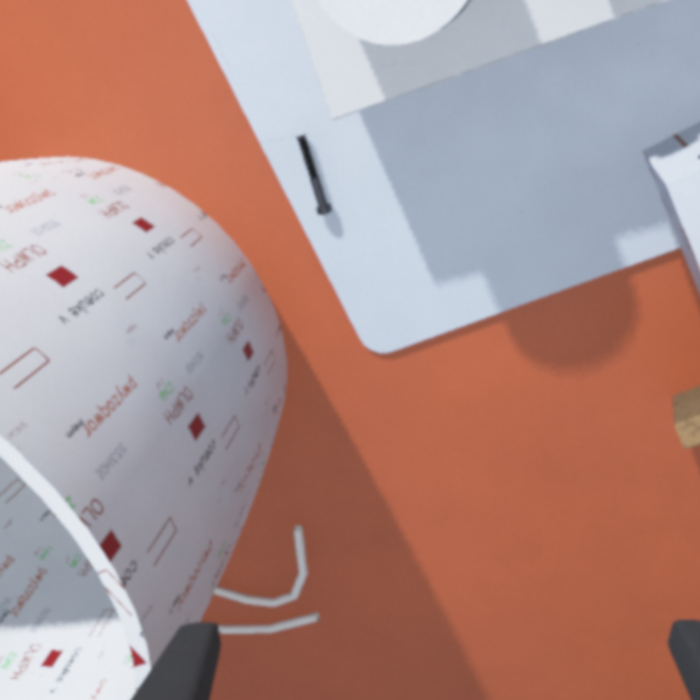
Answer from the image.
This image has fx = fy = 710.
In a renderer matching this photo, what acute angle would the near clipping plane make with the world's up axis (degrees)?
62
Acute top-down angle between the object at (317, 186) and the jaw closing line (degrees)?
74
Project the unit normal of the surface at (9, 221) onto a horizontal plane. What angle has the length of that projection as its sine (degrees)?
88
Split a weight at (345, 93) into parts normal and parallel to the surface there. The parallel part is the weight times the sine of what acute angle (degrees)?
0
